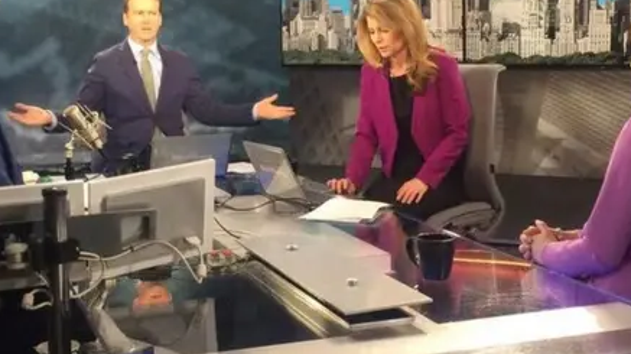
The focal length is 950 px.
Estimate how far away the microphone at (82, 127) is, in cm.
321.9
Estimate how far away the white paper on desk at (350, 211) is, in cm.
281.2
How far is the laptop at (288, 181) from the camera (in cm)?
304.1
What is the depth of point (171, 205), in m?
1.892
